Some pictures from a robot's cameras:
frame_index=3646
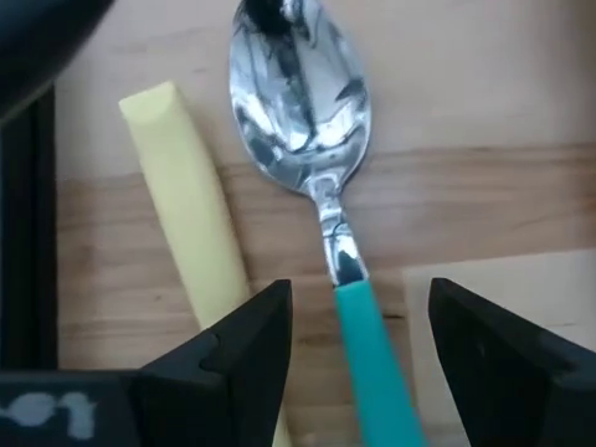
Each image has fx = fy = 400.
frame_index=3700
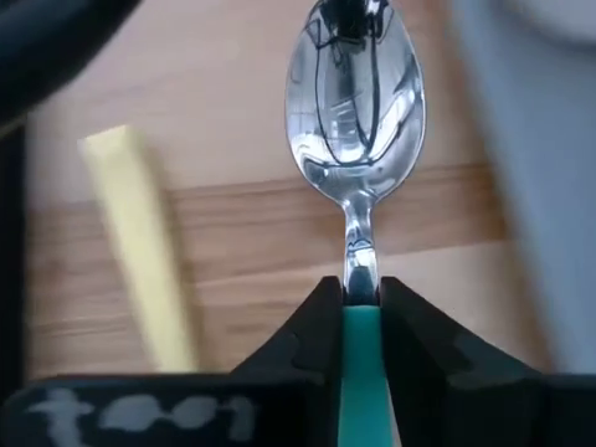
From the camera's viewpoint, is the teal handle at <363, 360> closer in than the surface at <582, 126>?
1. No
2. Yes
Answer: 2
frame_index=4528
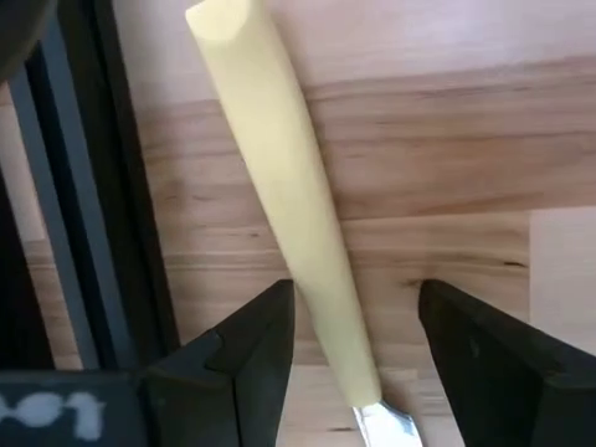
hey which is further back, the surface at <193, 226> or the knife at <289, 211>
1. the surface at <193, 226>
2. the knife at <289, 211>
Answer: 1
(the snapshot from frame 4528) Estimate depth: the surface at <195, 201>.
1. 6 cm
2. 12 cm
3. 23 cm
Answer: 2
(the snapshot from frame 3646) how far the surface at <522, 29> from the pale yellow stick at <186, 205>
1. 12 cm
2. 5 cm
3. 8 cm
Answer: 1
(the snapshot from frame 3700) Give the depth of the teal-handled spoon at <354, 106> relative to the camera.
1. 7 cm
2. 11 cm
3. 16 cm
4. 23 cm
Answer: 2
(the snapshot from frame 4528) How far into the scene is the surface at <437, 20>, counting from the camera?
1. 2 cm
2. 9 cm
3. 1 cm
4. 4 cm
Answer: 2
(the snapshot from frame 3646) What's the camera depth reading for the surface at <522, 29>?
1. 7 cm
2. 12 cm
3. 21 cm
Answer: 2
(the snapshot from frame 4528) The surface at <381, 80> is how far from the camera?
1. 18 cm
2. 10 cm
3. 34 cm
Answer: 2
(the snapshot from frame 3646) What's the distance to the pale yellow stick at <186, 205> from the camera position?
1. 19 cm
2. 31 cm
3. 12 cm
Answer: 3
